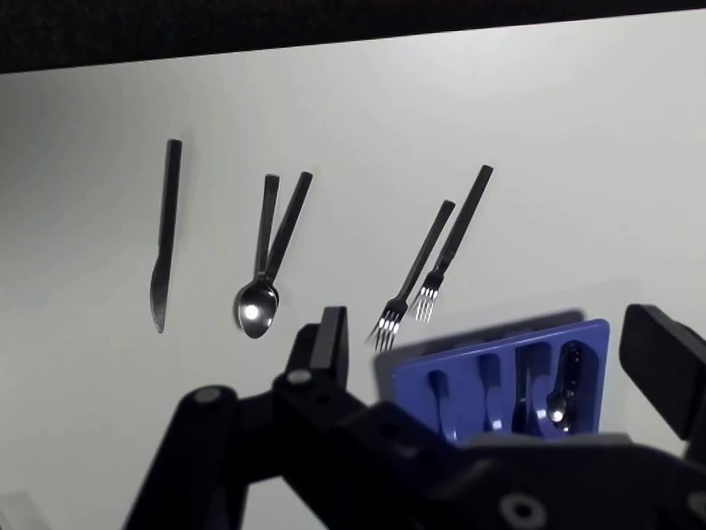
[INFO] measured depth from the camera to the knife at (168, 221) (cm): 52.1
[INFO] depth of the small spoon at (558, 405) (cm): 69.6
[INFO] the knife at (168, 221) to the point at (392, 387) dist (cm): 34.4
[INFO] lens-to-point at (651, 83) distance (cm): 52.3
